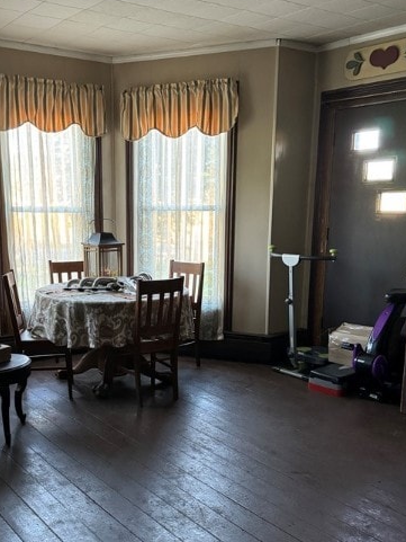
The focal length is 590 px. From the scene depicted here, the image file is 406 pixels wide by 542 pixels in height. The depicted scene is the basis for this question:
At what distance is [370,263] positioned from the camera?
4933mm

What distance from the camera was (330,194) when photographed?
17.1 feet

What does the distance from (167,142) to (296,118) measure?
115cm

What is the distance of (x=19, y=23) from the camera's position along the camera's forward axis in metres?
4.49

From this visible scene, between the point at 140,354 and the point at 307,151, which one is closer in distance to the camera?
the point at 140,354

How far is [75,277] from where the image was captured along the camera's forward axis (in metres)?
5.26

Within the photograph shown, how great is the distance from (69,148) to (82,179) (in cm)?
30

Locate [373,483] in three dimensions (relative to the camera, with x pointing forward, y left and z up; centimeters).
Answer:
(303, -88, -110)

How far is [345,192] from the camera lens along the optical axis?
508 cm

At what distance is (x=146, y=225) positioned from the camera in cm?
558

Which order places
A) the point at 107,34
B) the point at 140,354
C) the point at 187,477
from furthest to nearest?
the point at 107,34, the point at 140,354, the point at 187,477

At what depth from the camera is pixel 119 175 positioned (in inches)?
221

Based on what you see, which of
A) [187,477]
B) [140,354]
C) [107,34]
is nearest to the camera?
[187,477]

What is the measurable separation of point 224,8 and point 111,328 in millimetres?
2318

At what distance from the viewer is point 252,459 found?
3.27 m

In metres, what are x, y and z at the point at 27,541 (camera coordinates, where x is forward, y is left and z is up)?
(2.36, 0.75, -1.15)

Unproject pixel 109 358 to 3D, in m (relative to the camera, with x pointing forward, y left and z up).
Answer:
(4.29, 0.70, -0.65)

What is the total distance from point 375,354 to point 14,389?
273 centimetres

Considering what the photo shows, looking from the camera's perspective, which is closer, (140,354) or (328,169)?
(140,354)

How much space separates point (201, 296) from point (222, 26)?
7.04 feet

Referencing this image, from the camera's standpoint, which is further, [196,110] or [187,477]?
[196,110]

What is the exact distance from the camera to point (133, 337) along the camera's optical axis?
4.08 meters

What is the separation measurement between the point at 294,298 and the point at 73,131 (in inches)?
97.6
